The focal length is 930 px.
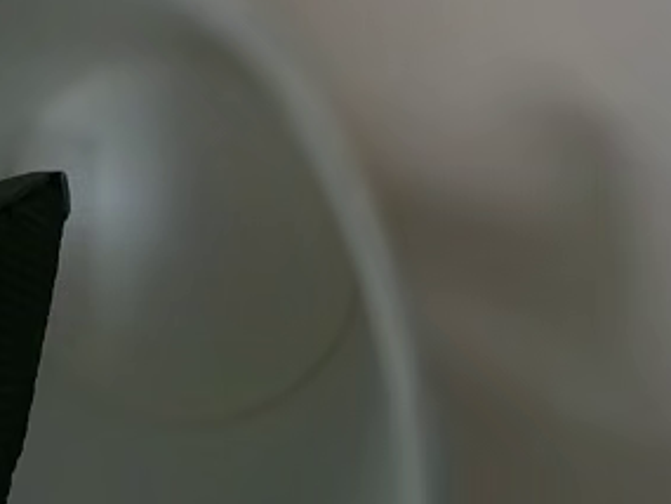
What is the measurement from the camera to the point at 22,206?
86mm

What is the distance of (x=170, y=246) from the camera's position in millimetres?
131

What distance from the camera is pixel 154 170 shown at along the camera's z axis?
12.9 centimetres

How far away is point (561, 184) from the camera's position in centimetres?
14.2

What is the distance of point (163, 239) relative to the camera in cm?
13.1

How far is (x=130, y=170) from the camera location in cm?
13.0

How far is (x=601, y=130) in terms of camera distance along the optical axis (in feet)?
0.476

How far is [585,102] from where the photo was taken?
0.146 meters
